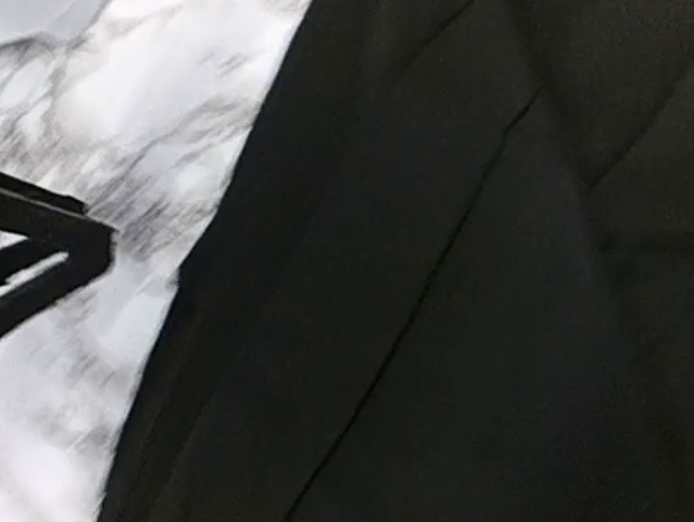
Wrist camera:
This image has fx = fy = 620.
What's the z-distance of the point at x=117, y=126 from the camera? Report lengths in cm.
30.1 centimeters

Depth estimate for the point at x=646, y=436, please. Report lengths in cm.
15.3 centimeters

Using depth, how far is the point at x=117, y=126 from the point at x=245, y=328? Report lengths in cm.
14.7 centimeters

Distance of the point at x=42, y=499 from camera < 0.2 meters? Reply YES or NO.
NO

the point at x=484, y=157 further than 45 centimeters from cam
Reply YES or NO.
NO

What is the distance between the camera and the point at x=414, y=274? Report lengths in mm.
200 millimeters

